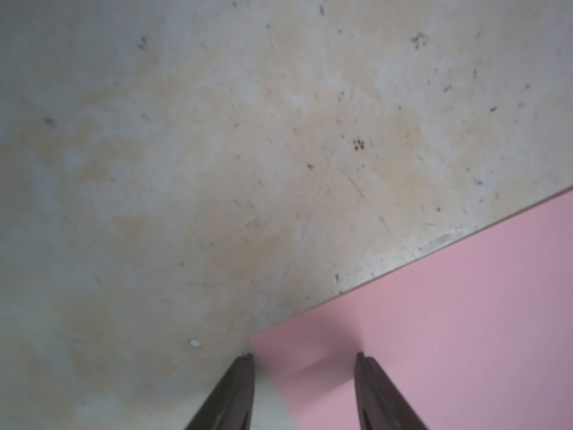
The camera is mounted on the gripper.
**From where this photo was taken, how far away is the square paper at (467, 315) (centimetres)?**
8.9 cm

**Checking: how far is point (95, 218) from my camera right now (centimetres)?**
8.2 cm

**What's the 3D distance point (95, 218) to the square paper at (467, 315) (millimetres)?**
138 mm

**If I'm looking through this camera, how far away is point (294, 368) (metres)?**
0.092 m

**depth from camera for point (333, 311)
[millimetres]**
88 mm

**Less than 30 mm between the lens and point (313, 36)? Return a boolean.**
false

